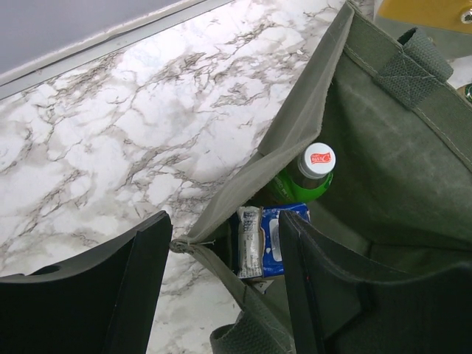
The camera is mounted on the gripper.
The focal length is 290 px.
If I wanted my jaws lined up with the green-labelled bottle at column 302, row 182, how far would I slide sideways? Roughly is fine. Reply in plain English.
The sideways correction needed to align the end effector with the green-labelled bottle at column 302, row 182 is 70 millimetres right.
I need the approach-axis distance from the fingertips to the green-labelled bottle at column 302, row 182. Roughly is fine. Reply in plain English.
Along where the gripper points, the separation between its tips and the green-labelled bottle at column 302, row 182 is 95 millimetres.
